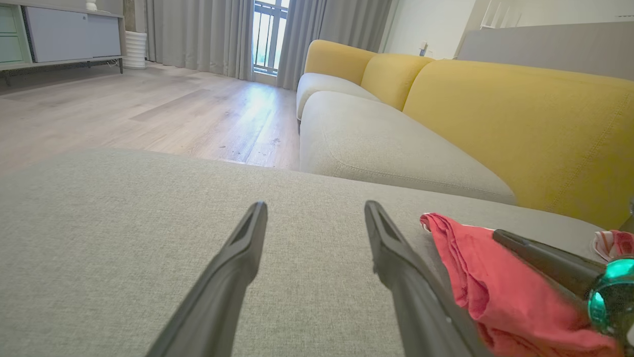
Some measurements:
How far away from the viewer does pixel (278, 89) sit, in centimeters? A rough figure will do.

333 centimeters

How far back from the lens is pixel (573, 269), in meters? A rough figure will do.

0.18 meters

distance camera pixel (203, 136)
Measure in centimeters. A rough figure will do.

141 centimeters

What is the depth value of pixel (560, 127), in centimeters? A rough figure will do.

64 centimeters

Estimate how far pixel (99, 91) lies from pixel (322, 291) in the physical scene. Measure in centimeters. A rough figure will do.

227 centimeters

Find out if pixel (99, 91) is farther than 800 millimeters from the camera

yes

